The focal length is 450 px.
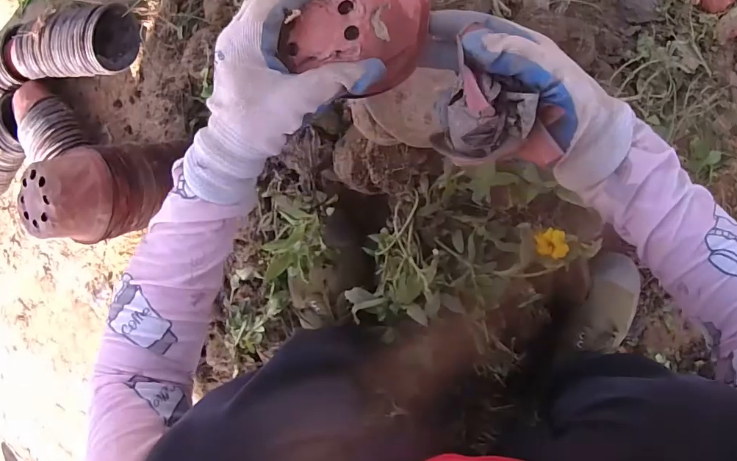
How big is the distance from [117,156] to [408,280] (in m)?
0.325

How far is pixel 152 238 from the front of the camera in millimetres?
286

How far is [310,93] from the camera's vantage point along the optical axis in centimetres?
25.5

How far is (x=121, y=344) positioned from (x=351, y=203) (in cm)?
32.9

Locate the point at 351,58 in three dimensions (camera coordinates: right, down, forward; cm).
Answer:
(-1.1, -10.2, 25.5)

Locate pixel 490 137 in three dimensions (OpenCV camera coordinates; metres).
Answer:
(0.072, -0.055, 0.257)

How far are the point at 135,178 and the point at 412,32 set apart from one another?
1.088 feet

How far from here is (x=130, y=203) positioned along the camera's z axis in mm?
423

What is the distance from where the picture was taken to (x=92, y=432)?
0.758 feet

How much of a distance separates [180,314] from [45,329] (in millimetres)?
692

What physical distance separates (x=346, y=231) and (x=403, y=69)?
0.863 ft

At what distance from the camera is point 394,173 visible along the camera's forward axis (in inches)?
16.16

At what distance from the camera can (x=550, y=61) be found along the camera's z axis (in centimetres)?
23.2

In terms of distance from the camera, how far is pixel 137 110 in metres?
0.583

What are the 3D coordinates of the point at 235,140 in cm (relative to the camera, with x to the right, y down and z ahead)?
(-8.1, -5.3, 26.2)

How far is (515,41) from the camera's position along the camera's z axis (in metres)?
0.230

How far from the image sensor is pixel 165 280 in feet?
0.933
